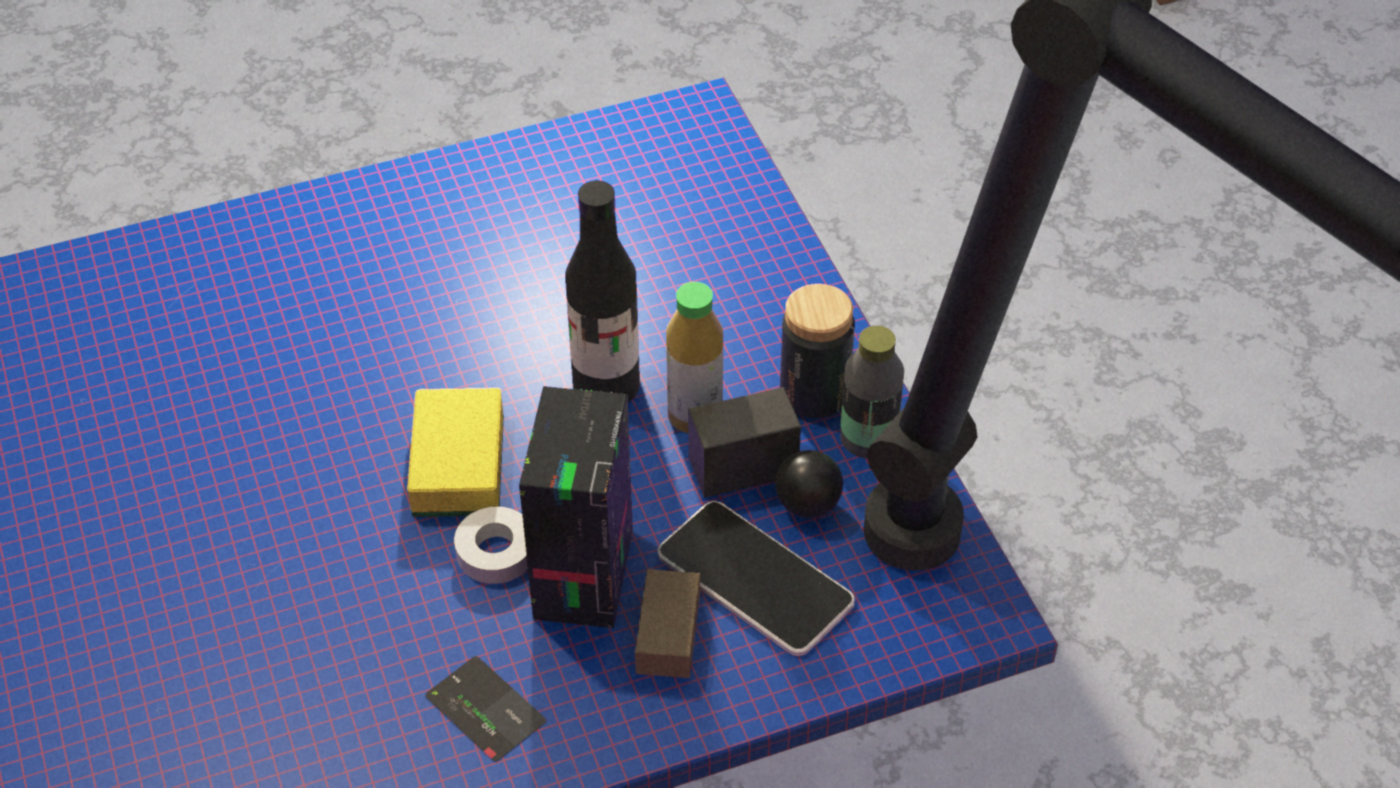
> Which is nearest the camera out of the spot at column 1283, row 536 and the block seen at column 741, row 440?
The block seen at column 741, row 440, I think.
> Determine the distance from the spot at column 33, row 258 to the block seen at column 741, row 440. [m] No need to be exact.
About 0.7 m, straight-line.
> how far away is the box seen at column 667, row 623 from the camera in this shot
[m] No need to be exact.
I'd say 1.7 m.
> Please determine whether the spot at column 810, row 502 is closer to the camera than the spot at column 1279, row 111. Yes or no?
No
